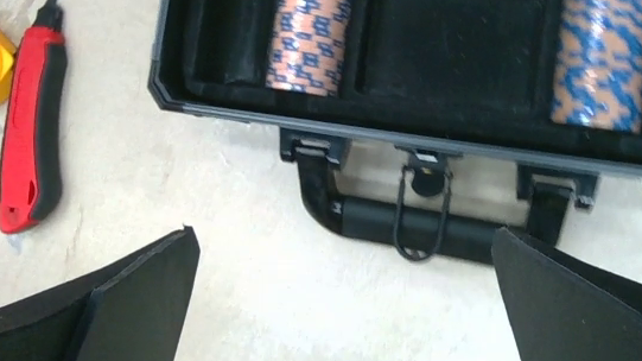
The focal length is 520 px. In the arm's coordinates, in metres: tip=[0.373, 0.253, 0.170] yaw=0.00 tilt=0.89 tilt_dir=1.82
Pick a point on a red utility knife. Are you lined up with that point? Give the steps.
Red utility knife: pixel (31, 163)
Where the gripper would land if lowered straight down: (418, 204)
Offset right in the picture ≈ -0.260 m
Offset up in the picture ≈ 0.024 m
Picture right, in the arm's axes = (cos(yaw), sin(yaw)) = (cos(0.00), sin(0.00)) = (1.000, 0.000)
Picture up, in the arm's axes = (-sin(yaw), cos(yaw)) = (0.000, 1.000)
Move = offset right · picture right + offset up · picture up = -0.260 · (1.000, 0.000) + 0.024 · (0.000, 1.000) = (-0.260, 0.024) m
New position = tip + move = (0.373, 0.253) + (-0.260, 0.024) = (0.113, 0.277) m
Length of the move = √((-0.260)² + 0.024²) = 0.261 m
Lined up (within 0.02 m)? 0.261 ≥ 0.02, so no
